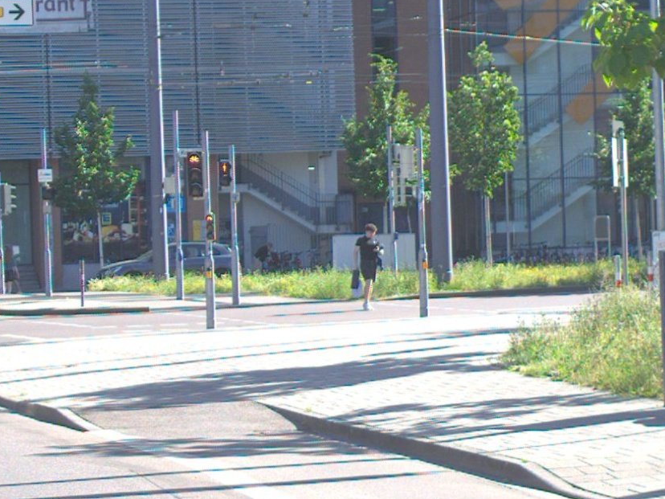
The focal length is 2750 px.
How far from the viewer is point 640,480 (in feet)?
56.8

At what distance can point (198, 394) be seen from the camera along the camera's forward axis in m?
27.3

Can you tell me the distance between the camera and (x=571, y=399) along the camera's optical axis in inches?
932

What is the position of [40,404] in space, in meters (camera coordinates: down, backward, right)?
(1.58, -28.13, -2.99)

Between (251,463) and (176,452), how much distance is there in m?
1.22

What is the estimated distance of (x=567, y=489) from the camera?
17.3 m

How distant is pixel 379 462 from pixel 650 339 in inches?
423

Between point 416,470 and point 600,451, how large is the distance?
1269 millimetres

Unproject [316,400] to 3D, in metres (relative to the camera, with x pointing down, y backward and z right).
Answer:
(1.41, -25.89, -0.15)

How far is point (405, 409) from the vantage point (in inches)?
943

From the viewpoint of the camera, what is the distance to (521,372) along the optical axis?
90.2ft

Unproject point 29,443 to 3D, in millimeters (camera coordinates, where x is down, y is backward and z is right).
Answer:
(1549, -22034, -2433)

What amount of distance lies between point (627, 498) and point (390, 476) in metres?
2.54

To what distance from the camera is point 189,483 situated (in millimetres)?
18186

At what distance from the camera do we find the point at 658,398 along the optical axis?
76.0 feet

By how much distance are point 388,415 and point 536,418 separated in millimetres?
1905

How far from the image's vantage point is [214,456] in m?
20.6

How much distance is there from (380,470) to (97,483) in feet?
6.73
